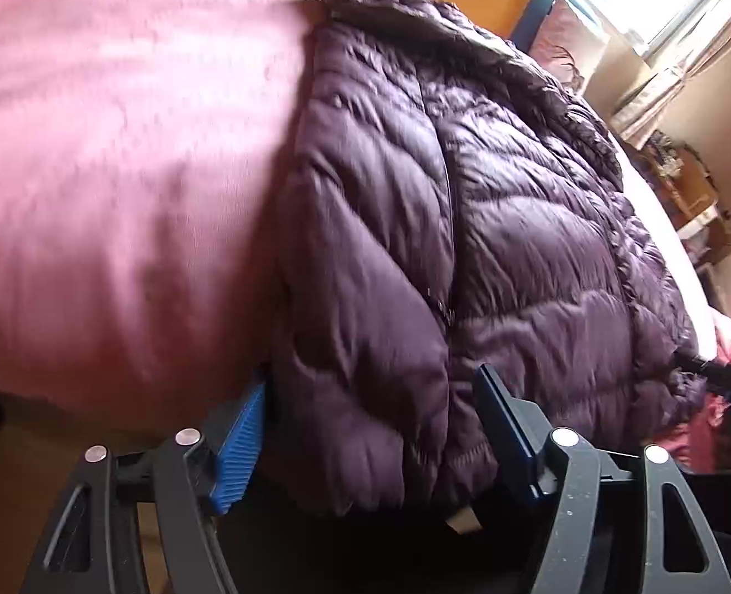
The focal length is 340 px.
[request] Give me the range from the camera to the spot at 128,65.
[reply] 0.141 m.
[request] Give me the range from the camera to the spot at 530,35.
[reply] 0.834 m.
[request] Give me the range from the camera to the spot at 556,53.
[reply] 0.819 m.
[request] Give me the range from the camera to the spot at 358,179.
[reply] 0.131 m.
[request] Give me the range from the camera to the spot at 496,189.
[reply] 0.170 m.
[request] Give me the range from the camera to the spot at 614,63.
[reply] 1.118 m.
